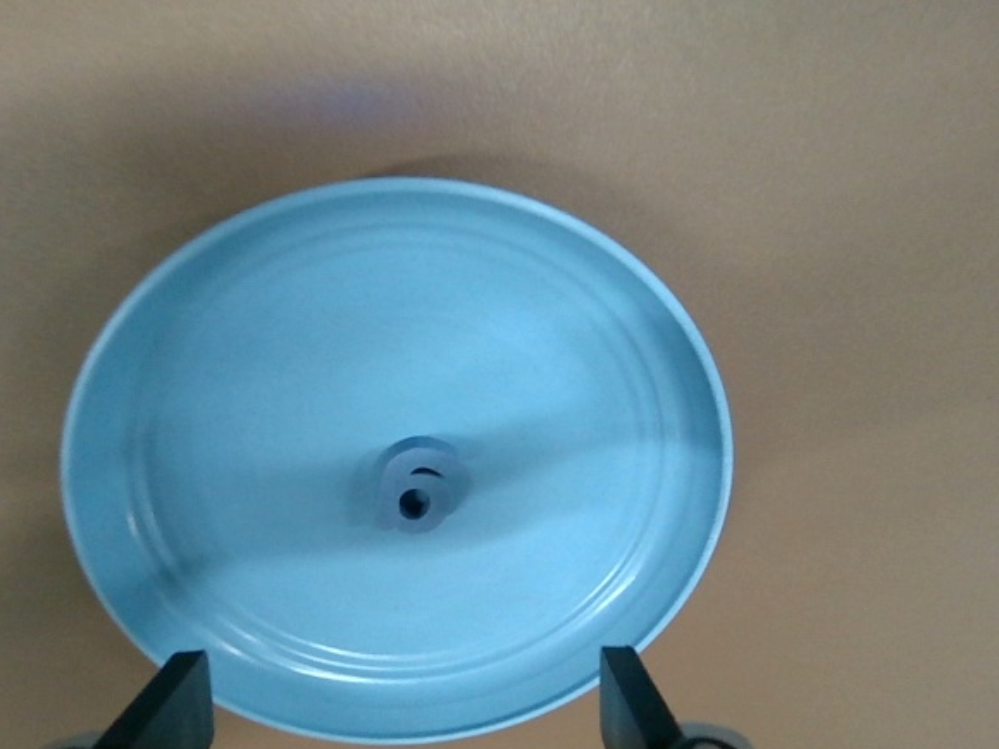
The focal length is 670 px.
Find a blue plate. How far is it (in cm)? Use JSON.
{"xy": [350, 319], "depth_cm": 19.0}
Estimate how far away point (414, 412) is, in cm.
20.6
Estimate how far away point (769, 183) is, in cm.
19.0
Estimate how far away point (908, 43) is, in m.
0.18
